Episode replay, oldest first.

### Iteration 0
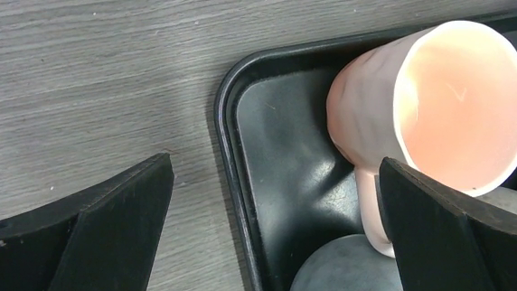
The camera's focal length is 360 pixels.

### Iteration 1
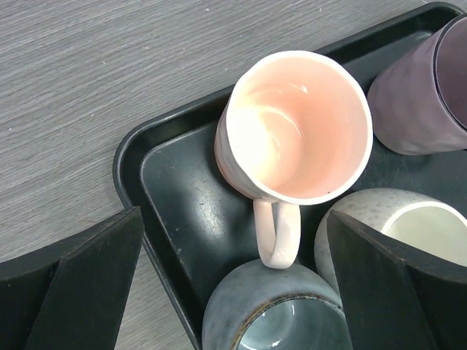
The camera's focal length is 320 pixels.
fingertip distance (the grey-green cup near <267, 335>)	0.140 m.
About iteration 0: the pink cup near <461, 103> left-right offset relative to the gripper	0.115 m right.
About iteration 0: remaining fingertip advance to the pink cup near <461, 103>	0.068 m.
